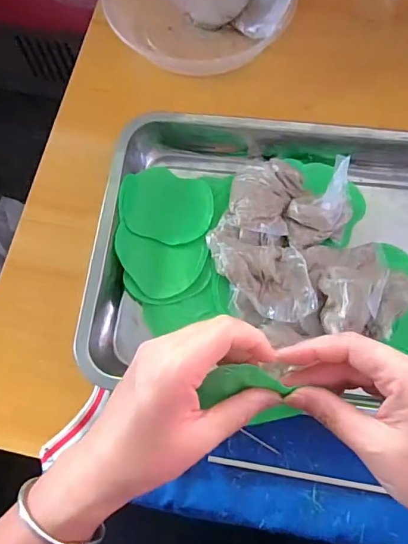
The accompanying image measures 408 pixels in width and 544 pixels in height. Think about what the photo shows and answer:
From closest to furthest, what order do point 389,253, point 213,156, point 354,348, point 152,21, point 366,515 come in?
point 354,348 < point 366,515 < point 389,253 < point 213,156 < point 152,21

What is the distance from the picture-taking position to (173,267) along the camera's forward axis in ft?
1.321

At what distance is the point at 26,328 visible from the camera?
414 millimetres

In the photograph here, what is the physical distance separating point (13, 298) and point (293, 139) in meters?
0.317

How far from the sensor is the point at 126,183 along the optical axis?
433 mm

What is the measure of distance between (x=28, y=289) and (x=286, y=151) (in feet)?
0.963

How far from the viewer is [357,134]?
1.442 feet

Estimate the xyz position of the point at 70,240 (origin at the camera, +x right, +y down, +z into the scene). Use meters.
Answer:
(-0.134, -0.032, 0.449)

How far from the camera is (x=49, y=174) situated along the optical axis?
0.465 m

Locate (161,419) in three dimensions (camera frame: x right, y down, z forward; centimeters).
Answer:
(-2.1, 7.5, 22.5)

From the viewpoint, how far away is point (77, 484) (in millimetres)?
237

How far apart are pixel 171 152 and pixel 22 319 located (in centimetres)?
22.3

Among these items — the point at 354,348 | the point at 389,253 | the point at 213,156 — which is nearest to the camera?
the point at 354,348

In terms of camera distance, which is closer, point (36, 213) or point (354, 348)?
point (354, 348)

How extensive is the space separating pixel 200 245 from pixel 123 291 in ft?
0.270

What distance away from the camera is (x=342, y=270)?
378 mm

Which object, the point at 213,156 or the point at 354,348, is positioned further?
the point at 213,156

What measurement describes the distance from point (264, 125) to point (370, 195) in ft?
0.423

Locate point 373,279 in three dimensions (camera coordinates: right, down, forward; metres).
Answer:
(0.143, 0.007, 0.379)

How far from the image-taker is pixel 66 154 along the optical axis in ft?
1.582

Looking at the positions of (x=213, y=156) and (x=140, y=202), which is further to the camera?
(x=213, y=156)

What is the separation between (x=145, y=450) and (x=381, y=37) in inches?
23.14

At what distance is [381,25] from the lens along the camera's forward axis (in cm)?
57.5
